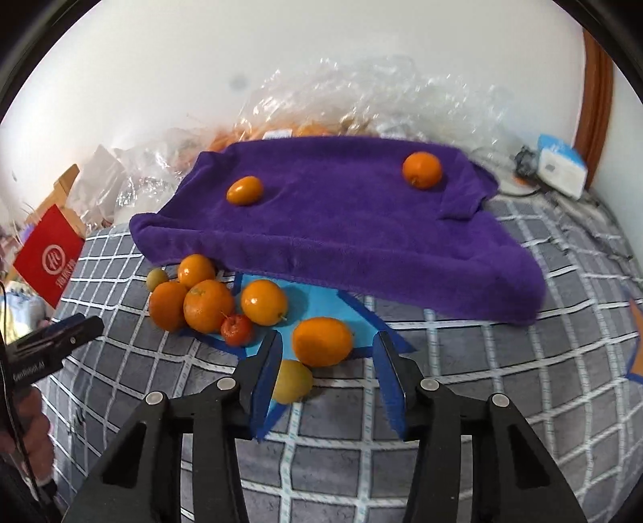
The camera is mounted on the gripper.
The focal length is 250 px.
- Depth reading at the point at x=478, y=138? Roughly is fine.
- 295 millimetres.
- So how much further back is the point at x=484, y=186 than the point at x=316, y=363, then? Roughly is fine.
- 106 millimetres.
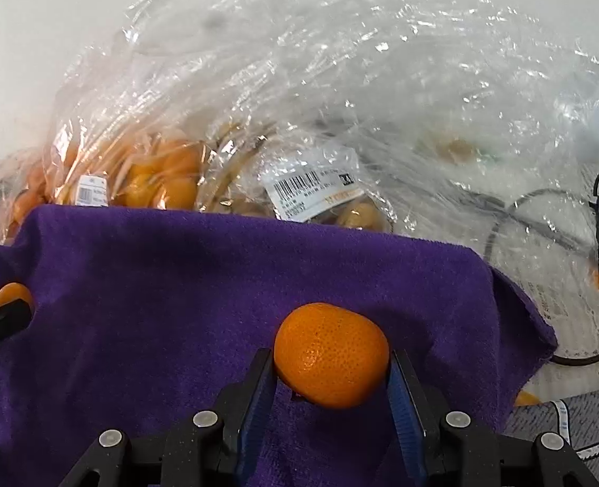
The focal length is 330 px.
- Depth reading at the point at x=244, y=250? Roughly is fine.
- 162 millimetres.
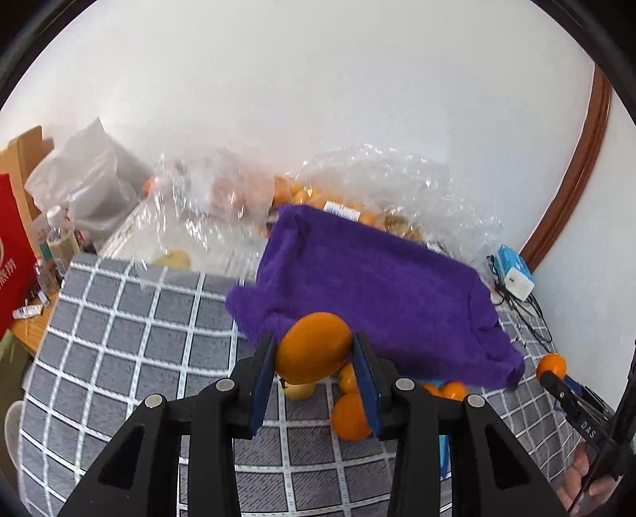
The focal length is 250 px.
- Depth reading at the point at x=114, y=257? Roughly is fine.
- 222 millimetres.
